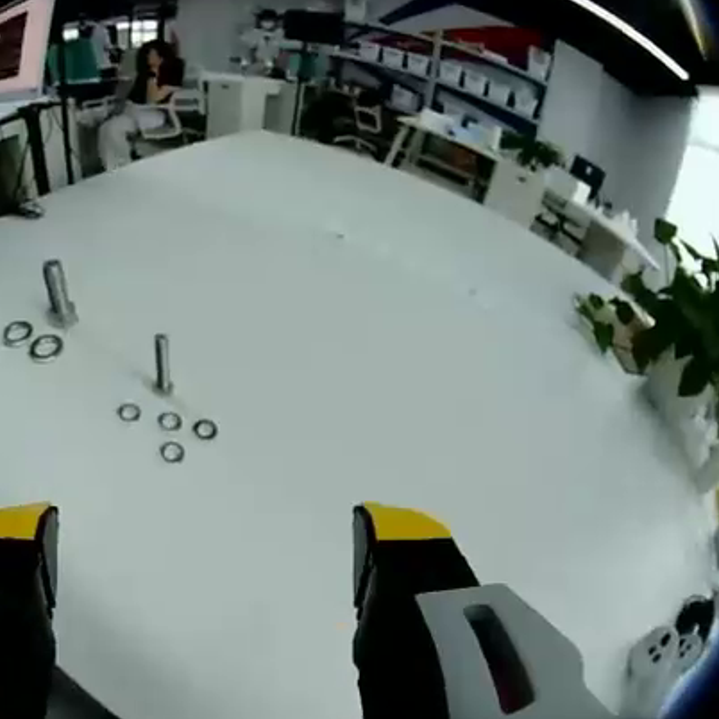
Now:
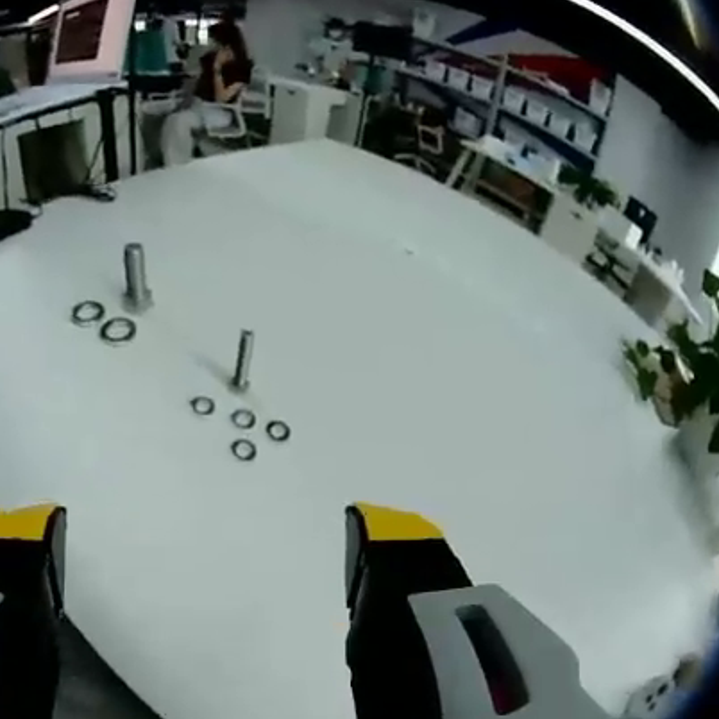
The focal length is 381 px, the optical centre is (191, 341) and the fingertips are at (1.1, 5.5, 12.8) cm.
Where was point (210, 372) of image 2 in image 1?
[136, 379]
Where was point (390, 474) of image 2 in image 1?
[332, 464]
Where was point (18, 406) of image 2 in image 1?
out of view
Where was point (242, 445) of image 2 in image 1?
[170, 447]
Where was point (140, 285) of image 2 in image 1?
[63, 300]
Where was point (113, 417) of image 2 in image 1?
[45, 434]
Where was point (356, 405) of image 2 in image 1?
[287, 396]
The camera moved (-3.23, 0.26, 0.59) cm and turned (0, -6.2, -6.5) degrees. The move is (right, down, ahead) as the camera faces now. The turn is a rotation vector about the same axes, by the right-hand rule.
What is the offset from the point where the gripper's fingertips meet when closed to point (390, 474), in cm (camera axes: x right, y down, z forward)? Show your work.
Same point in image 1: (332, 464)
Lens distortion: too large to triangulate
Estimated depth ≈ 25.0 cm
Right of the camera ≈ 15.2 cm
Down from the camera ≈ 10.2 cm
From the fingertips = (right, down, depth) − fingertips = (15.2, 10.2, 25.0) − (1.1, 5.5, 12.8) = (14.1, 4.7, 12.2) cm
Between the fingers? no
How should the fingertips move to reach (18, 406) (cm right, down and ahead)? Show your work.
Same point in image 1: out of view, so can't triangulate
Estimated depth ≈ 29.1 cm
Right of the camera ≈ -14.4 cm
Down from the camera ≈ 5.4 cm
From the fingertips = (right, down, depth) − fingertips = (-14.4, 5.4, 29.1) − (1.1, 5.5, 12.8) = (-15.5, -0.1, 16.3) cm
Between the fingers? no
